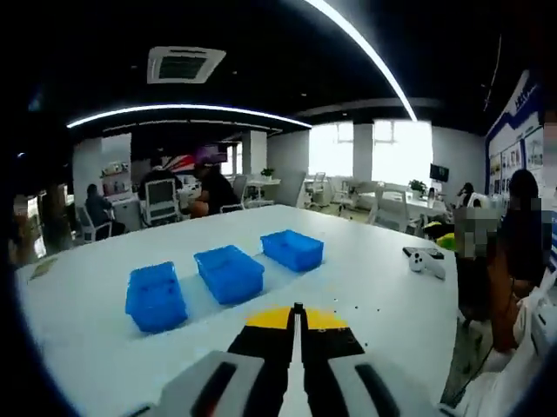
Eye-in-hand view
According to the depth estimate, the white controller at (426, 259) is 17.1 inches from the camera.
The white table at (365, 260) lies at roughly 21.1 inches from the camera.
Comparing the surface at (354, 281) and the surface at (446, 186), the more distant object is the surface at (446, 186).
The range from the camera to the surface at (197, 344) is 8.8 inches.
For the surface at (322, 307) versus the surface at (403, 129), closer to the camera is the surface at (322, 307).
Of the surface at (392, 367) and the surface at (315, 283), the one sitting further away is the surface at (315, 283).
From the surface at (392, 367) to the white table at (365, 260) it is 20.8 inches.
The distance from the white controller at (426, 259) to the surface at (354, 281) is 9.6 inches.
